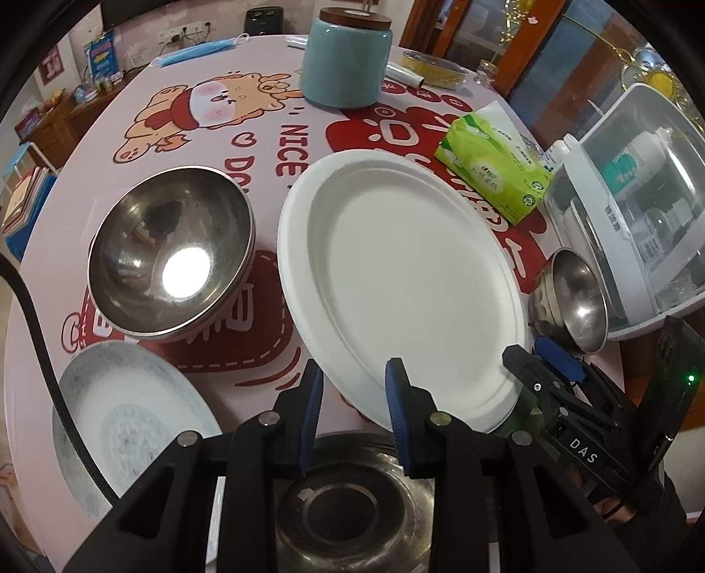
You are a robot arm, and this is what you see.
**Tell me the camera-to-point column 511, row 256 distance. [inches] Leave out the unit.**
10.4

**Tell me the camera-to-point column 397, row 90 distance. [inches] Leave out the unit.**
14.3

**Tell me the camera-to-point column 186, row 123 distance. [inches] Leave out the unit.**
10.2

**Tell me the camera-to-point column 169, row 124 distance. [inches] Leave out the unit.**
10.1

